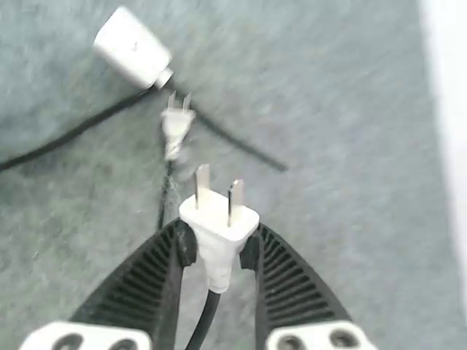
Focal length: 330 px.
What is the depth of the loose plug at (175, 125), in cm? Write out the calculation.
Physical size ≈ 2.4 cm
Edge pixels: (162, 120), (188, 131)
Size in pixels = √((188 - 162)² + (131 - 120)²) = 28 px
Depth = focal length · physical size / size in pixels = 330 · 2.4 / 28 = 28.3 cm
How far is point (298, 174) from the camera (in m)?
0.33
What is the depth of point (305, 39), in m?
0.33
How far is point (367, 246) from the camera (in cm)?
37.1
